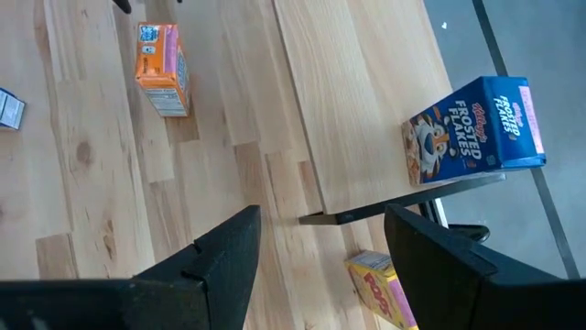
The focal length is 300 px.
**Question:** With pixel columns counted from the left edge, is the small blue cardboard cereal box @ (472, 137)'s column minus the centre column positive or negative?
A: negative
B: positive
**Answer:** B

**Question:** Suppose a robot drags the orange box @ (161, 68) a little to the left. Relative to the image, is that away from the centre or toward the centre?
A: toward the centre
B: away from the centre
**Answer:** B

